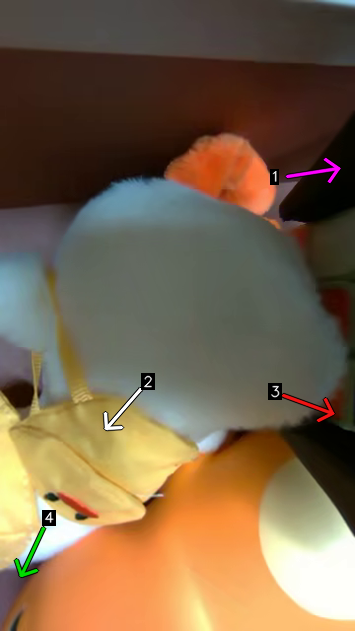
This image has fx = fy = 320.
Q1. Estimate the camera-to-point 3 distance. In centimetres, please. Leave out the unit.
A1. 6.7

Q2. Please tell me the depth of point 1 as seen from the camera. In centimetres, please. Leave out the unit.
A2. 6.1

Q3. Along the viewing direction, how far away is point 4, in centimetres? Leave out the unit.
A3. 11.1

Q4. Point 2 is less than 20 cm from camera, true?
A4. Yep

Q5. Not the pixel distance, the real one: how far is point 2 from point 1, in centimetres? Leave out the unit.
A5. 7.1

